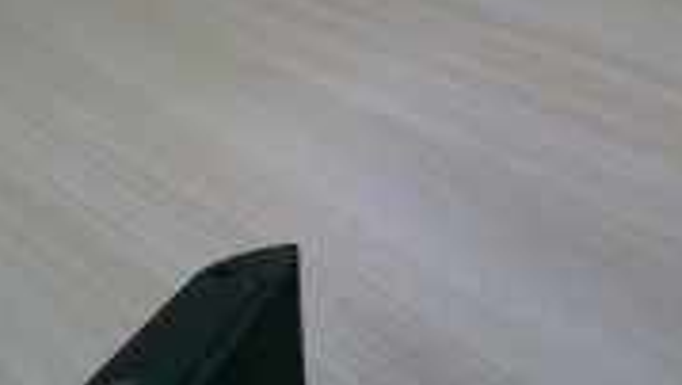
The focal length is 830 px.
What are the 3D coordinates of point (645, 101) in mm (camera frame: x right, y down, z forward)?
(61, -19, 161)

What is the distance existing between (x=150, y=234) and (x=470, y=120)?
0.215 ft

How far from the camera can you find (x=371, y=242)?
0.506 feet

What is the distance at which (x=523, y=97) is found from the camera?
0.167 meters

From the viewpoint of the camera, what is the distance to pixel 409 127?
0.169 m

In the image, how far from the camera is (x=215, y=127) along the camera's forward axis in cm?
18.0

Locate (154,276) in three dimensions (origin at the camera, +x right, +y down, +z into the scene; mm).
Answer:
(-33, 16, 160)

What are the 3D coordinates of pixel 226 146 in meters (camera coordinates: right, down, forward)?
(-0.022, -0.009, 0.176)

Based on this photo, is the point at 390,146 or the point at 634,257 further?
the point at 390,146

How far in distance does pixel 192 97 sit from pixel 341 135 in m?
0.035

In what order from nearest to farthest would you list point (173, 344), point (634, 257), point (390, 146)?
point (173, 344) < point (634, 257) < point (390, 146)

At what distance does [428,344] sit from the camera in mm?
139

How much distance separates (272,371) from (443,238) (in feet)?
0.227

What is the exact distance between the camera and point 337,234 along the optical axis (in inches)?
6.18

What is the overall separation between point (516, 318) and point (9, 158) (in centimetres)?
11.1

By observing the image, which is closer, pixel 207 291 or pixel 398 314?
pixel 207 291

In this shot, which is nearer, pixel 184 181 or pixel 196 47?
pixel 184 181

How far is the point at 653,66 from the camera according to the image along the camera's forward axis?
166 millimetres

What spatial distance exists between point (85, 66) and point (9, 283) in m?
0.056

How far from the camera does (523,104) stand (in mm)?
166

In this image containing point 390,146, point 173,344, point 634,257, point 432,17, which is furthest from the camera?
point 432,17

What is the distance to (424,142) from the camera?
16.5cm

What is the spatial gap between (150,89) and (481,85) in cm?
7.2
